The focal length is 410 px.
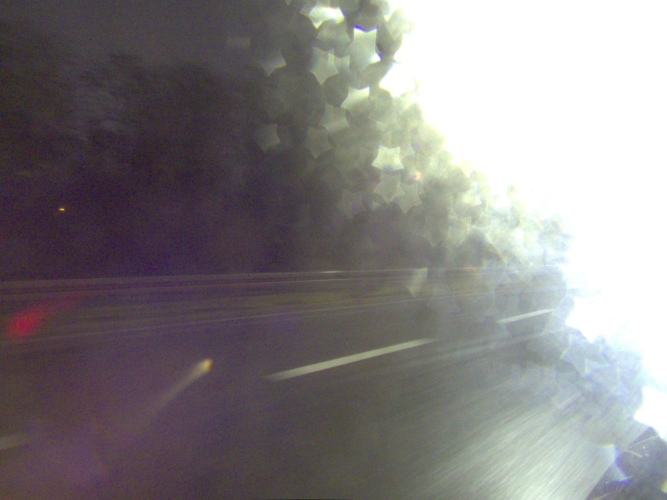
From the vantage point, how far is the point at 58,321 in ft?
22.3

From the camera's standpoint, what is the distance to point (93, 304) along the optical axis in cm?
853

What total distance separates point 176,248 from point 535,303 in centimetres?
1211

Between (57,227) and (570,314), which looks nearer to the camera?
(570,314)

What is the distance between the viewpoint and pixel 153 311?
8.22m

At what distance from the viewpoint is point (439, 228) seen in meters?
31.6

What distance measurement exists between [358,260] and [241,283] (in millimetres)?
15887

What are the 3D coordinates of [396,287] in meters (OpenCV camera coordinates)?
(2.08, 1.20, 13.96)

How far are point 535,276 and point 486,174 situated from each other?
32.7 metres

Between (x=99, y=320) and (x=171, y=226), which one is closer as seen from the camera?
(x=99, y=320)

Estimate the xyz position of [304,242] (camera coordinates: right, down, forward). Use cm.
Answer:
(-158, -40, 2175)

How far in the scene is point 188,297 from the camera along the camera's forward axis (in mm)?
10288

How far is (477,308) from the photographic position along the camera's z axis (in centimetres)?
1102

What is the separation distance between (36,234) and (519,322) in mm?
16305

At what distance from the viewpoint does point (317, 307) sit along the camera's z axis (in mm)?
9644

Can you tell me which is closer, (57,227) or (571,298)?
(571,298)

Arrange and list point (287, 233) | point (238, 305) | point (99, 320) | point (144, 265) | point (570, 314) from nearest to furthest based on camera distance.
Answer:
1. point (99, 320)
2. point (238, 305)
3. point (570, 314)
4. point (144, 265)
5. point (287, 233)

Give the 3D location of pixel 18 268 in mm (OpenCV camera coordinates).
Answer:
(-9565, 540, 11948)

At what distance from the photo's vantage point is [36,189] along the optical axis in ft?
58.9

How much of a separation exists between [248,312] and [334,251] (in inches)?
610

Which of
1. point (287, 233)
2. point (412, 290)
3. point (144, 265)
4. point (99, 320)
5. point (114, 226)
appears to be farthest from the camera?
point (287, 233)

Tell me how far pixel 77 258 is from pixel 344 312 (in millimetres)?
10179

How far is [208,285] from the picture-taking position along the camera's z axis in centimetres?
827
